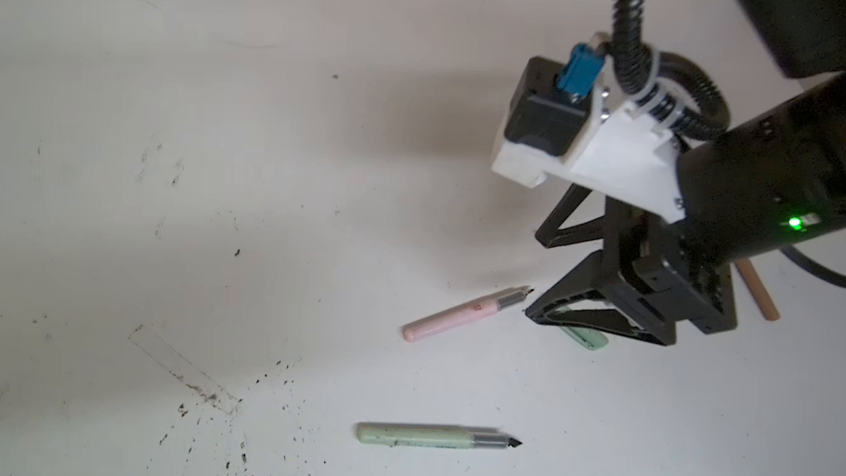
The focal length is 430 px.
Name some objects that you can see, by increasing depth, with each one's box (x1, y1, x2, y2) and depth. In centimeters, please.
1. green pen: [356, 423, 522, 449]; 29.6 cm
2. pink pen: [402, 286, 533, 342]; 34.3 cm

